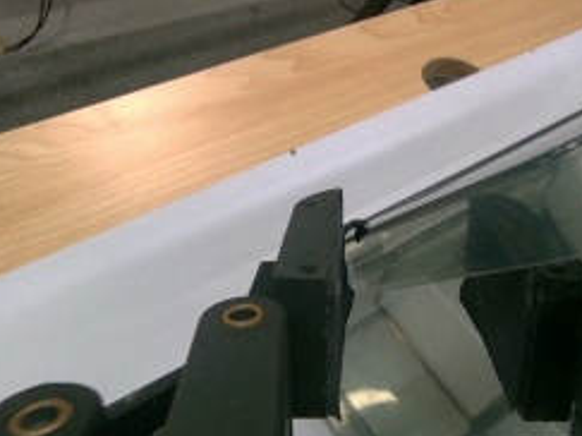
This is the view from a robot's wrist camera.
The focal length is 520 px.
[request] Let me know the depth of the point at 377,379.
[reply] The depth is 19.9 centimetres.
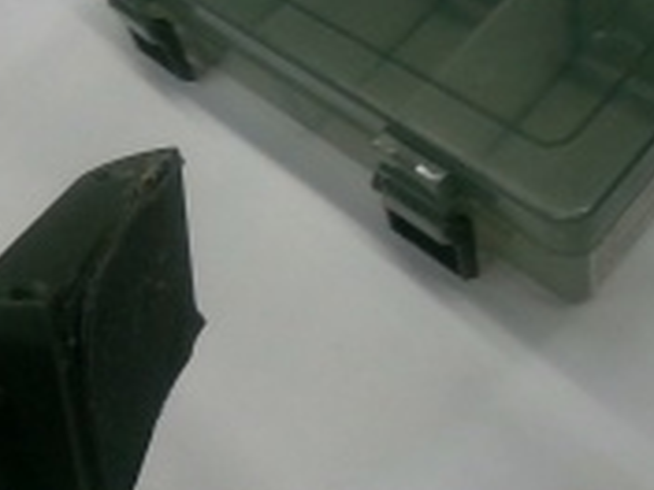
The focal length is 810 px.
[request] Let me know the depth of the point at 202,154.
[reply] The depth is 24.8 centimetres.
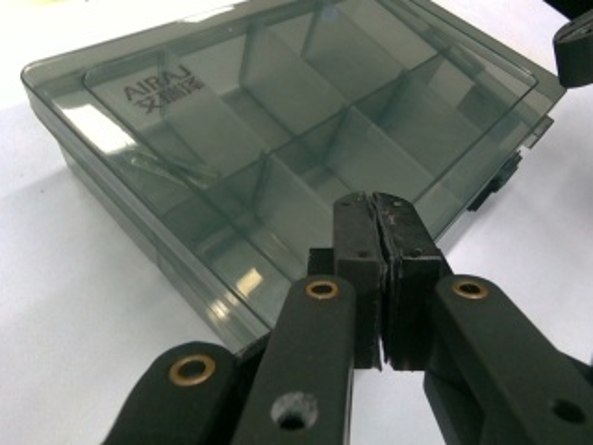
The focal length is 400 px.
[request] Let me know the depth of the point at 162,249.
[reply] The depth is 13.1 centimetres.
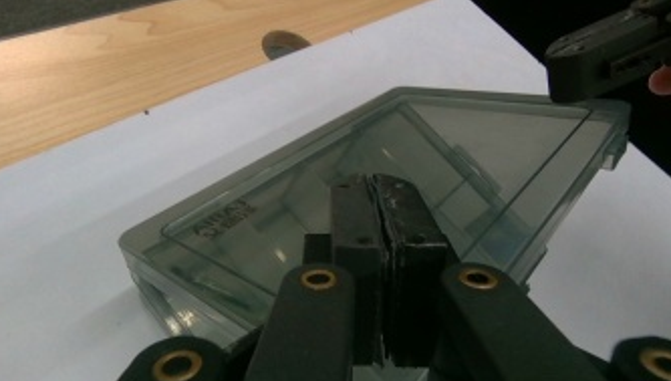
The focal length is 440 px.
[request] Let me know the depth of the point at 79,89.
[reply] The depth is 27.8 centimetres.
